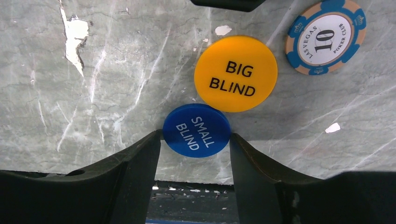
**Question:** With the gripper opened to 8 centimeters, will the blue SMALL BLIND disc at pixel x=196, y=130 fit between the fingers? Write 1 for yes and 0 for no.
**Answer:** 1

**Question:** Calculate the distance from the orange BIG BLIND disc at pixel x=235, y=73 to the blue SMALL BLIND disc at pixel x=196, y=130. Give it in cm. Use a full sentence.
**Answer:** The estimated distance from the blue SMALL BLIND disc at pixel x=196, y=130 to the orange BIG BLIND disc at pixel x=235, y=73 is 4.9 centimeters.

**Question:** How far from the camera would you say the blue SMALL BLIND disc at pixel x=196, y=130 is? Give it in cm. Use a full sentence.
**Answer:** The camera is separated from the blue SMALL BLIND disc at pixel x=196, y=130 by 14.3 centimeters.

